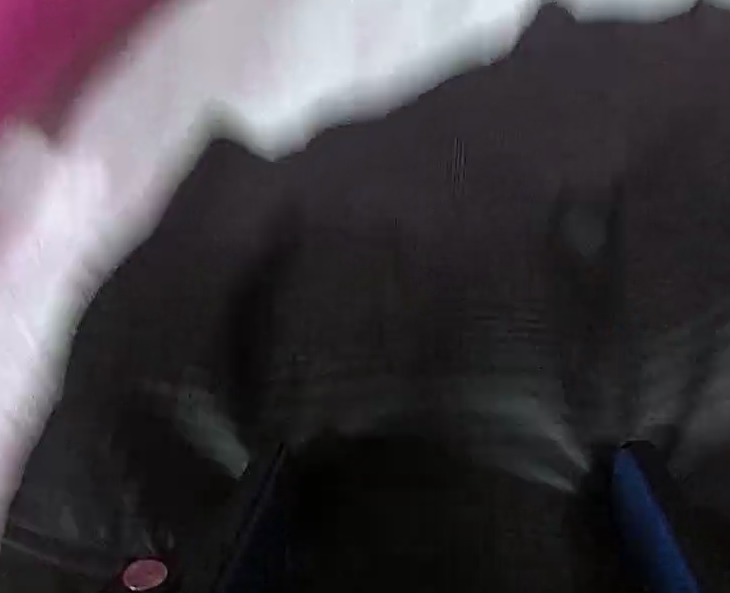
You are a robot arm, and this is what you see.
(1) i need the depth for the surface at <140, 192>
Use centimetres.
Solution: 31.1 cm
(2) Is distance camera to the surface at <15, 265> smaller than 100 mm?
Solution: no
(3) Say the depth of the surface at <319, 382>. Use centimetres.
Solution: 13.6 cm
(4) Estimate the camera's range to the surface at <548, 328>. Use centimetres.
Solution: 12.5 cm
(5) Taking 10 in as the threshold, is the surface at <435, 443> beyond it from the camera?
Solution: no
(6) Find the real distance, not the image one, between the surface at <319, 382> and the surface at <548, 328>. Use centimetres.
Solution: 5.1 cm
